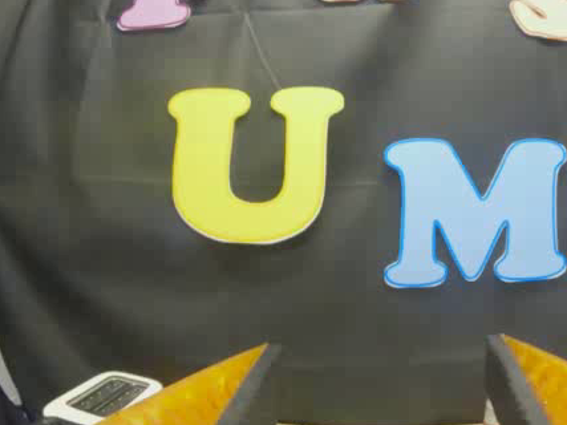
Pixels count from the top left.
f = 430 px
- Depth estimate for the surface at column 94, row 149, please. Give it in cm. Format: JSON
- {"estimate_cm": 87.2}
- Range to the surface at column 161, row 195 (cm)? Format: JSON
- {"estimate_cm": 85.1}
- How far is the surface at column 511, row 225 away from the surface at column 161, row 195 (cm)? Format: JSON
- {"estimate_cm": 70.5}
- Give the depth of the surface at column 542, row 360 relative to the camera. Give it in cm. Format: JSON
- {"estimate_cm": 11.8}
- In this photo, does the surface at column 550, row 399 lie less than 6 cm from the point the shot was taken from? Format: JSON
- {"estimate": false}
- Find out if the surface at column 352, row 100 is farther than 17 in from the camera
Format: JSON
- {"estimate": true}
